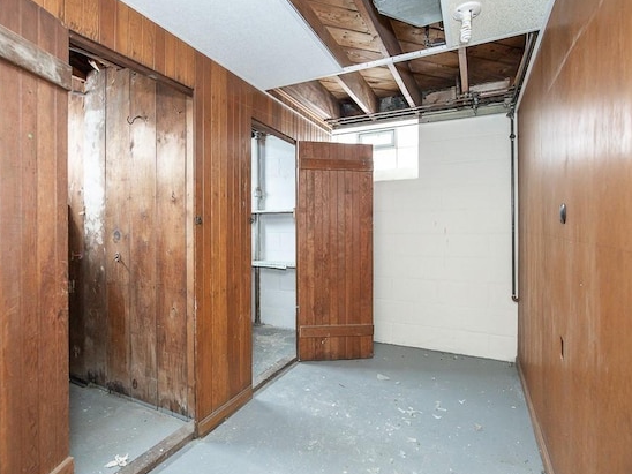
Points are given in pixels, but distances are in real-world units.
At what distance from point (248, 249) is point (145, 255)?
0.69m

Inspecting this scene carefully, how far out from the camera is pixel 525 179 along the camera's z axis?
2579 millimetres

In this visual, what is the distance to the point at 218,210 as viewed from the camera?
7.31 ft

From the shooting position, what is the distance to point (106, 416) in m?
2.17

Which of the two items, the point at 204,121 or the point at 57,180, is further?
the point at 204,121

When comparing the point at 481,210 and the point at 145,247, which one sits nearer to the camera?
the point at 145,247

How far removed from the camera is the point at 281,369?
295cm

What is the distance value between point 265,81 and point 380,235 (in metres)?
1.96

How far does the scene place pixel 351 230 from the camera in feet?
10.7

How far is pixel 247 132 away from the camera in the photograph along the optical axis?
2.51 meters

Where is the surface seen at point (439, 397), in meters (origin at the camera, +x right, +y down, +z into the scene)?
(0.89, 1.16, 2.55)

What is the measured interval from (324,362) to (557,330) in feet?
6.66

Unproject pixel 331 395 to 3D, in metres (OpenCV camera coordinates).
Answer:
(0.11, 1.17, 2.57)

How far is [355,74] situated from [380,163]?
38.7 inches

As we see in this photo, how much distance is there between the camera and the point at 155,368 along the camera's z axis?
2.23 meters

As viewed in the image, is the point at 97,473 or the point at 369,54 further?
the point at 369,54

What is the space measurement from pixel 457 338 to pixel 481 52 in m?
2.51

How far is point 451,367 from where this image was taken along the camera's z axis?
310 centimetres

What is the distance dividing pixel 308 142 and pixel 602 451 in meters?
2.74

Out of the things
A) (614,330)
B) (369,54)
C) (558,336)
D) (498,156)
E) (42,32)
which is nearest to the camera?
(614,330)

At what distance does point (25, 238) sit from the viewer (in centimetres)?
123

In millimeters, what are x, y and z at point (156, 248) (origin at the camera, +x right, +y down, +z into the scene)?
(-1021, 73, 2178)

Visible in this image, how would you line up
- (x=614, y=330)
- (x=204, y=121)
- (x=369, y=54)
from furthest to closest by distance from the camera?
1. (x=369, y=54)
2. (x=204, y=121)
3. (x=614, y=330)
